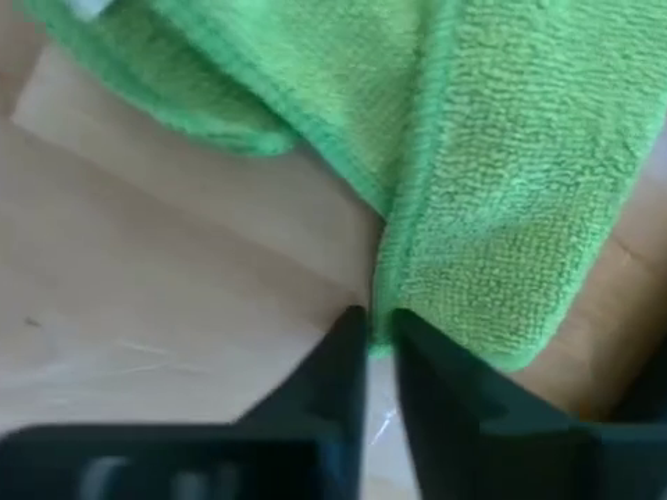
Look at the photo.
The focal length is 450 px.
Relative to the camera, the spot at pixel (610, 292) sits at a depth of 14 centimeters.
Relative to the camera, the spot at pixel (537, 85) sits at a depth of 10 centimeters.
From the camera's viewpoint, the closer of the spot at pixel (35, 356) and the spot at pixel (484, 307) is the spot at pixel (35, 356).
